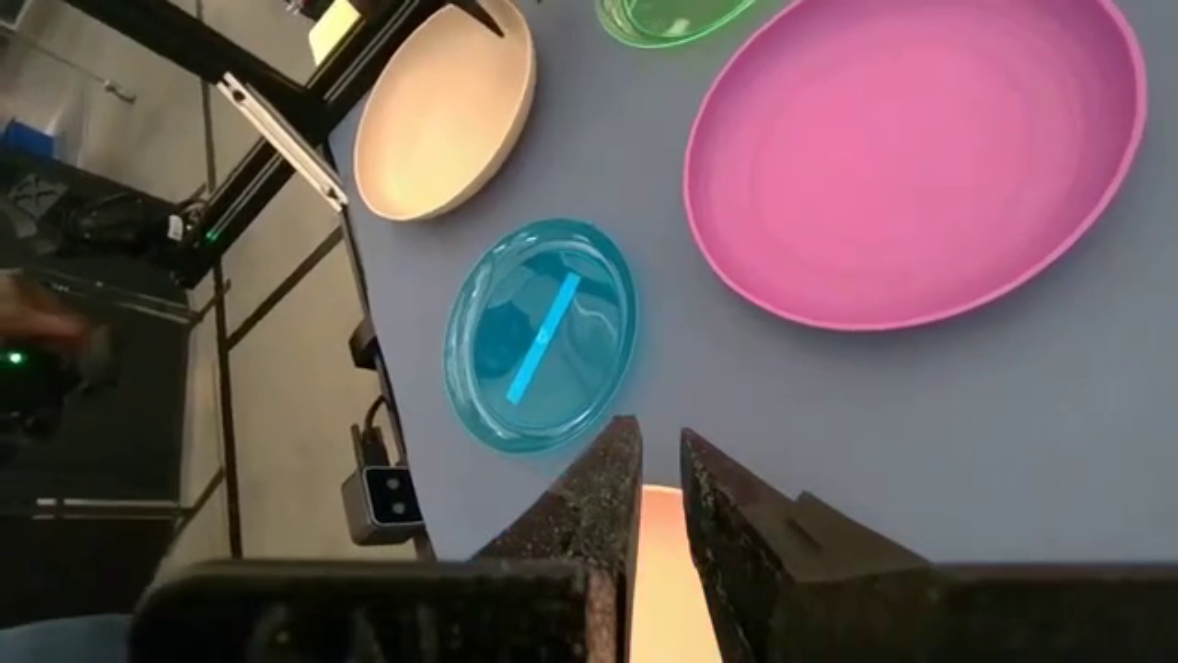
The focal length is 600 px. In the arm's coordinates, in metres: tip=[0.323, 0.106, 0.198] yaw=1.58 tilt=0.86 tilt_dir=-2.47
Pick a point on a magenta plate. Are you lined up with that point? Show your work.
Magenta plate: at (917, 129)
Where the gripper would land, going straight down: (877, 479)
Offset right in the picture ≈ 0.040 m
Offset up in the picture ≈ 0.165 m
Picture right, in the arm's axes = (cos(yaw), sin(yaw)) = (cos(1.58), sin(1.58)) = (-0.009, 1.000)
Picture up, in the arm's axes = (-sin(yaw), cos(yaw)) = (-1.000, -0.009)
Move = offset right · picture right + offset up · picture up = 0.040 · (-0.009, 1.000) + 0.165 · (-1.000, -0.009) = (-0.165, 0.039) m
Goal = tip + move = (0.323, 0.106) + (-0.165, 0.039) = (0.158, 0.145) m
Length of the move = √((-0.165)² + 0.039²) = 0.170 m
Lined up (within 0.02 m)? 0.170 ≥ 0.02, so no
